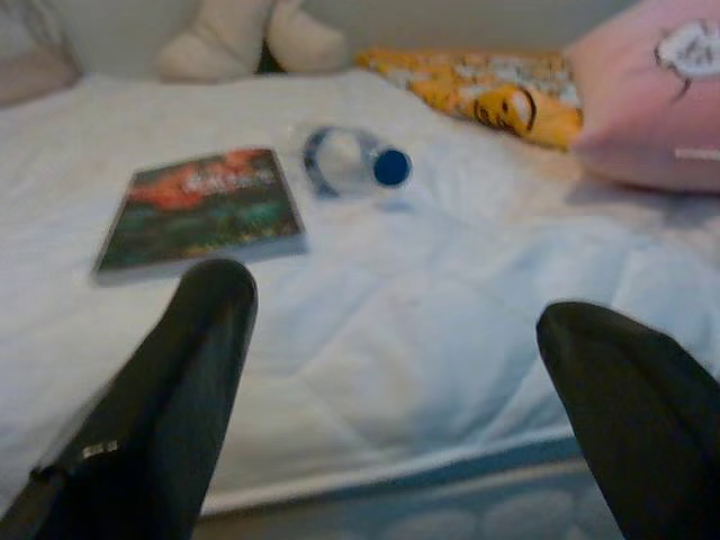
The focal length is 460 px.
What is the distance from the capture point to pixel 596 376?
8.2 centimetres

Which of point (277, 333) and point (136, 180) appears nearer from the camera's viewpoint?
point (277, 333)

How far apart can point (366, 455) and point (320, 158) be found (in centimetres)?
25.1

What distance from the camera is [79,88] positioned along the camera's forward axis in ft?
3.316

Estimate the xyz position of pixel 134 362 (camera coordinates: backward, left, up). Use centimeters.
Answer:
(-6.6, 3.3, -1.4)

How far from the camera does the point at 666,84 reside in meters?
0.359

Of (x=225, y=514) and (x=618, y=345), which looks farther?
(x=225, y=514)

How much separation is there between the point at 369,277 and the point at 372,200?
0.351ft

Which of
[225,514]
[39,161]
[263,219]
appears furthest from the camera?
[39,161]

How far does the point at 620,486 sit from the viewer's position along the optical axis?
0.077 m

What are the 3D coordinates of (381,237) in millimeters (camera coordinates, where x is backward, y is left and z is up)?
(-345, -12, 23)

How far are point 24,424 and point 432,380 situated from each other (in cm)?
21.8

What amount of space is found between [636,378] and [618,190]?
1.289 ft

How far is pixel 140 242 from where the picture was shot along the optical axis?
0.332 metres

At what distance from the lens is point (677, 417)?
6.3cm

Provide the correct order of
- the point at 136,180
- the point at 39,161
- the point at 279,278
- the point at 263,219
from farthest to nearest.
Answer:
the point at 39,161 → the point at 136,180 → the point at 263,219 → the point at 279,278

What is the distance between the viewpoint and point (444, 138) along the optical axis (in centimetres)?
59.5

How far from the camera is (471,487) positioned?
0.281 meters

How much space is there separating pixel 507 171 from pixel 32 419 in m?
0.438

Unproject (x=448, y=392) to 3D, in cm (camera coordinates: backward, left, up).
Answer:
(-26.7, -4.8, -7.1)

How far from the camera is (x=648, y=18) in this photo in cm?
45.7

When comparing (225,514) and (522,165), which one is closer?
(225,514)

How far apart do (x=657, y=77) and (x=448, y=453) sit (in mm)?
336
